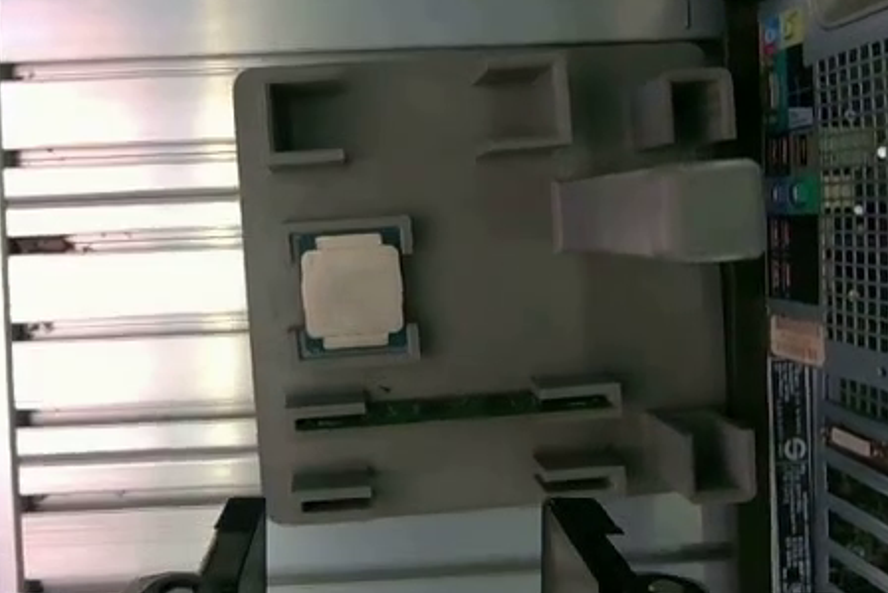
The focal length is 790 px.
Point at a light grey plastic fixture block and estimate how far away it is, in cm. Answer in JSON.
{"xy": [688, 211], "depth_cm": 22.0}
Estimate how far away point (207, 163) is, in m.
0.360
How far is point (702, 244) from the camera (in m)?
0.221
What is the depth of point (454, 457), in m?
0.359
